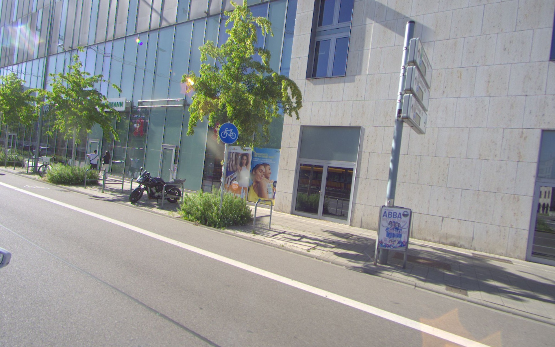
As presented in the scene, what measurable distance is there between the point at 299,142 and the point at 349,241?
497cm

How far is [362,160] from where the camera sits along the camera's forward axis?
1035 centimetres

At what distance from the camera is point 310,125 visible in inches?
452

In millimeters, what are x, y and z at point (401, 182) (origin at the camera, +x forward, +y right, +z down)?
(9674, 4143, 42)

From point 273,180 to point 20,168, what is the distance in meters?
18.2

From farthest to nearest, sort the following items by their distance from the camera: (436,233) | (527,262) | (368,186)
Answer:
(368,186), (436,233), (527,262)

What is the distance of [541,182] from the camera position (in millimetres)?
7900

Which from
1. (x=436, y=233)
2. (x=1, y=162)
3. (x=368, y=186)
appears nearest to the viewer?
(x=436, y=233)

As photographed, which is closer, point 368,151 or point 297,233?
point 297,233

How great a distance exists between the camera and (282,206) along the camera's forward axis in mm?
11979

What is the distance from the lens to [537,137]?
7.90 m

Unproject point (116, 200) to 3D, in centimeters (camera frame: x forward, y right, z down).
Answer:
(1081, -614, 69)

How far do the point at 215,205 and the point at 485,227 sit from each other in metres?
8.05

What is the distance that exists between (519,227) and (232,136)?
8517 mm

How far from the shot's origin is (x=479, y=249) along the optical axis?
27.8 ft

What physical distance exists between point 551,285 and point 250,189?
10171 mm

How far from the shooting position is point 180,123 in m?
15.8

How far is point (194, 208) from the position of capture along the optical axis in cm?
876

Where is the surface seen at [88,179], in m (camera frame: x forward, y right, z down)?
(14.31, -9.54, -0.09)

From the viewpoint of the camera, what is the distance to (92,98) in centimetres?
1318

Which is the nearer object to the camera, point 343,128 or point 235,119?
point 235,119

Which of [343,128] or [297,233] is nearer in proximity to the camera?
[297,233]

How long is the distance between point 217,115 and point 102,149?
15188 mm
